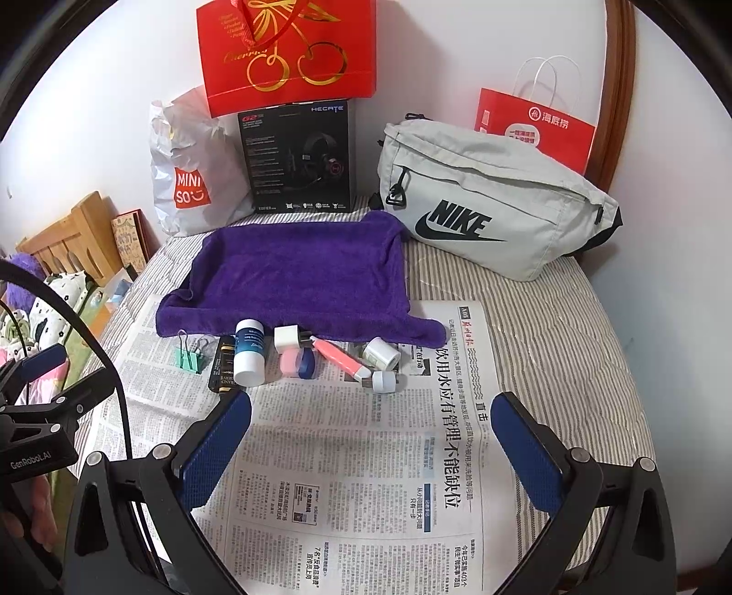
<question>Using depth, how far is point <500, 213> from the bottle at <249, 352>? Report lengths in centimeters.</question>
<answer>About 37.9 centimeters.</answer>
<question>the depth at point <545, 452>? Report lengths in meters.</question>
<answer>About 0.065 meters.</answer>
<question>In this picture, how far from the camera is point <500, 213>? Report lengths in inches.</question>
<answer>About 14.2 inches.</answer>
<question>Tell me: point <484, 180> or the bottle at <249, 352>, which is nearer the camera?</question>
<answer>The bottle at <249, 352>.</answer>
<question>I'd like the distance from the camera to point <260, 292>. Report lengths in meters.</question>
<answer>About 0.389 meters.</answer>
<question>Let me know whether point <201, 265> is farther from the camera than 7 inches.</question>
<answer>Yes.</answer>
